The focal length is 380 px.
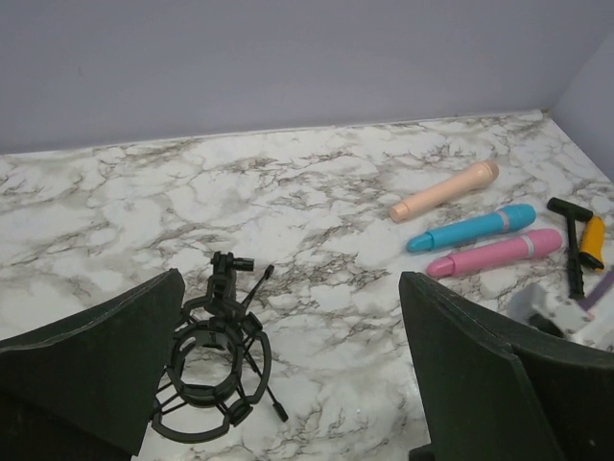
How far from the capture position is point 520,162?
756mm

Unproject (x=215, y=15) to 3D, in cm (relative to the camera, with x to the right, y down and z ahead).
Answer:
(-13.2, -30.7, 52.1)

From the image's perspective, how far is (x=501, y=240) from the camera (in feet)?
2.05

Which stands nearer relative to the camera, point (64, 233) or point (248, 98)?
point (64, 233)

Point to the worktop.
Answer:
[287,191]

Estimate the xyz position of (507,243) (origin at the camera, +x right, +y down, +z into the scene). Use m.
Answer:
(0.305, 0.013, 0.578)

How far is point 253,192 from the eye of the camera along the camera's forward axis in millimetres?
612

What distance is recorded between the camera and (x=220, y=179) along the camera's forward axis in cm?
62.0

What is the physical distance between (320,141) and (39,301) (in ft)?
1.65

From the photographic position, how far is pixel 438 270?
54.8cm

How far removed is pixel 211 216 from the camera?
0.57 meters

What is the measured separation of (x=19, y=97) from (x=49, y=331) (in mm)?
612

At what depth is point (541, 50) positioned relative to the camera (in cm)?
74.3

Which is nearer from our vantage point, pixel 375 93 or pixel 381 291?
pixel 381 291

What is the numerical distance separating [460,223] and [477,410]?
55.2 centimetres

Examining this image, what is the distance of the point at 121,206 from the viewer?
562mm

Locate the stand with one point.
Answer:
(226, 288)

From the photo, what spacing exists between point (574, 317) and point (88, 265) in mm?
539

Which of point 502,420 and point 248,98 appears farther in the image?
point 248,98
